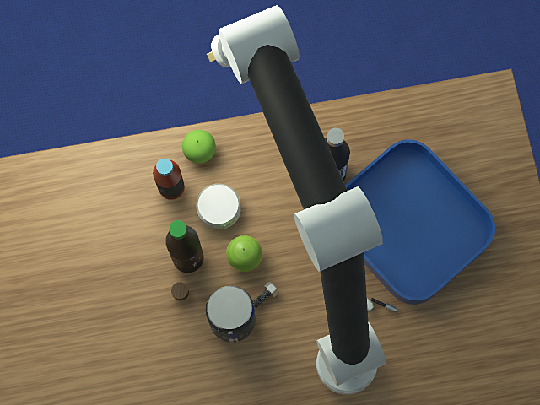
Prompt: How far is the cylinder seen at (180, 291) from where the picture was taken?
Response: I'd estimate 223cm.

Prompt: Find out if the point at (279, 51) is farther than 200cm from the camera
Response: nope

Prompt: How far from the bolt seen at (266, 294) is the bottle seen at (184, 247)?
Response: It's about 21cm.

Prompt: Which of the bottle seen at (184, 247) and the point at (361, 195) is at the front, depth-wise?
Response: That's the point at (361, 195).

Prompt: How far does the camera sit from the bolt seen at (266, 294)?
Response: The camera is 223cm from the bolt seen at (266, 294).

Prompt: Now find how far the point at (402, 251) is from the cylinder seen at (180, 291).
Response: It comes to 43cm.

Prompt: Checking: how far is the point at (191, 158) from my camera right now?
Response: Maybe 228cm.

